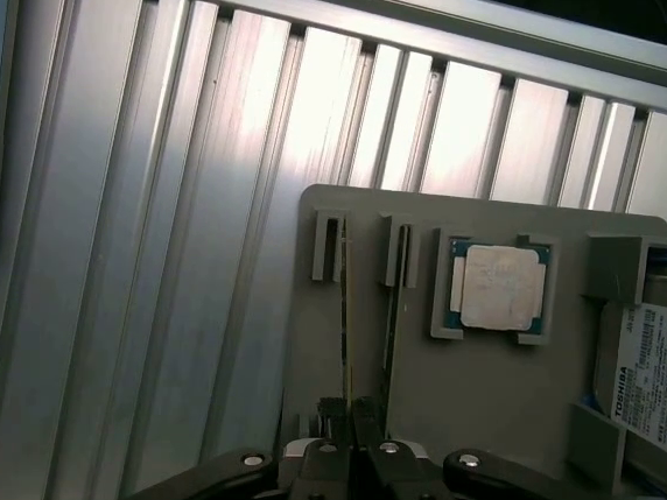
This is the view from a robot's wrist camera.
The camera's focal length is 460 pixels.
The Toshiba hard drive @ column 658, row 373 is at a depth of 20.7 centimeters.
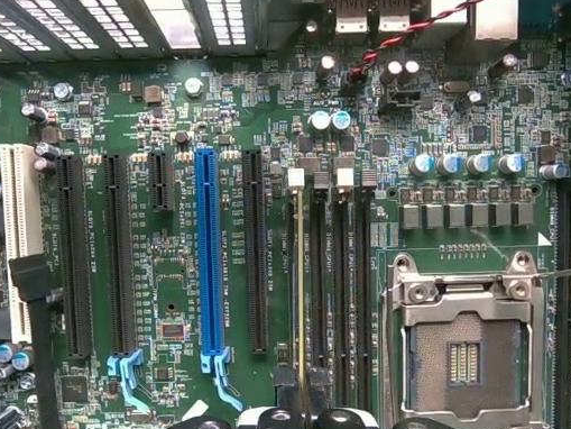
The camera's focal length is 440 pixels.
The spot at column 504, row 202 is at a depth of 20.0 centimeters.
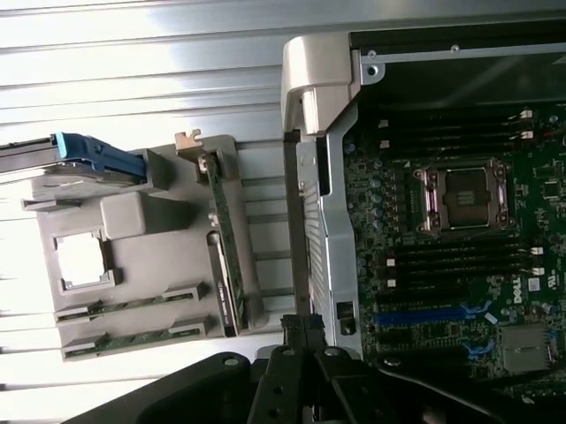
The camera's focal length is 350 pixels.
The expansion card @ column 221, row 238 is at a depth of 28.7 centimeters.
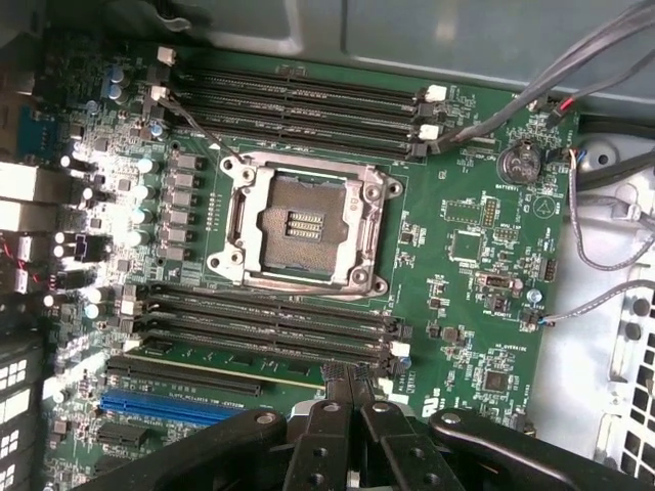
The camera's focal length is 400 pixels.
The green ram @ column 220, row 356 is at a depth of 21.8 centimeters.
